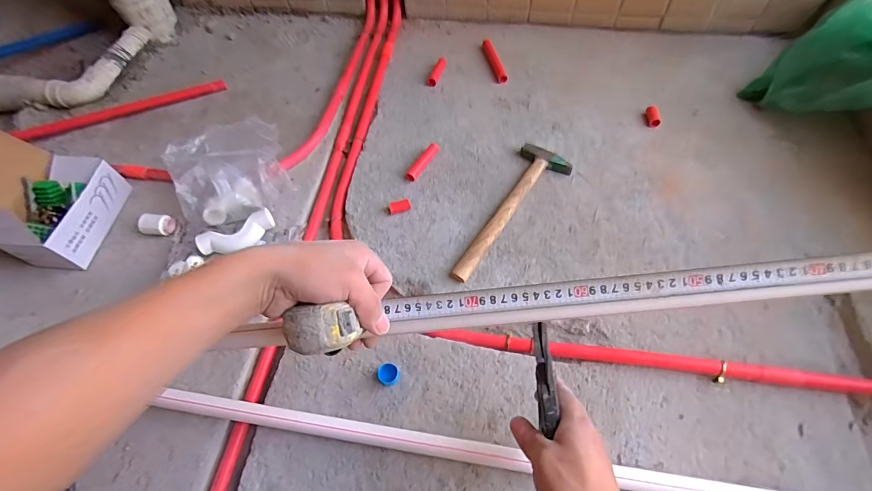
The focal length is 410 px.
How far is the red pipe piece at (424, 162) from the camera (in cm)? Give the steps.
Opposite edges: (436, 144), (407, 180)
True span ~ 8.9 cm
Span in pixels = sqrt((436 - 407)**2 + (180 - 144)**2) = 46 px
Depth = focal length * true span / span in pixels = 410 * 8.9 / 46 = 79.3 cm
